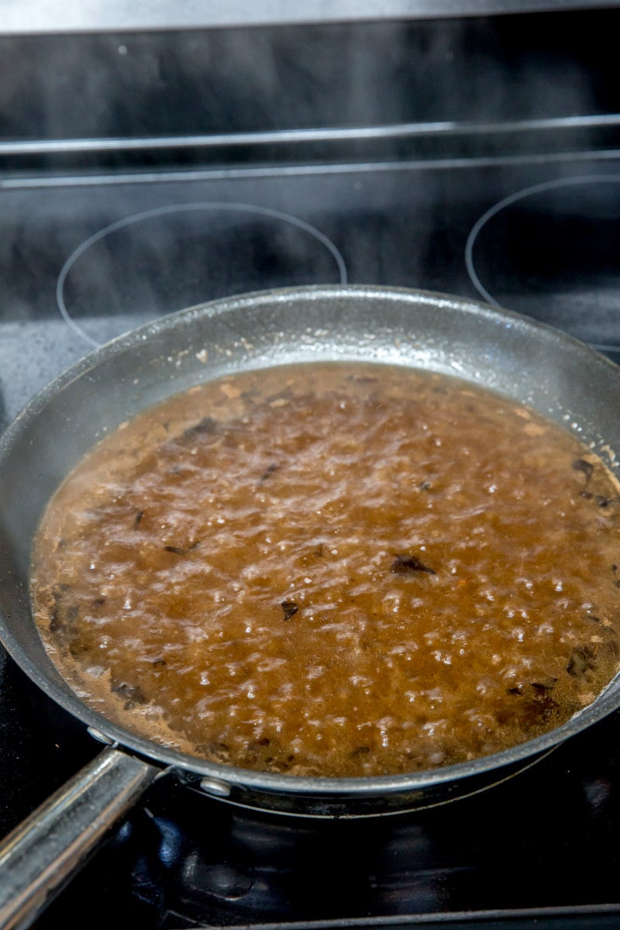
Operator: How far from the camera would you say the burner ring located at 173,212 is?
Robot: ~29.5 inches.
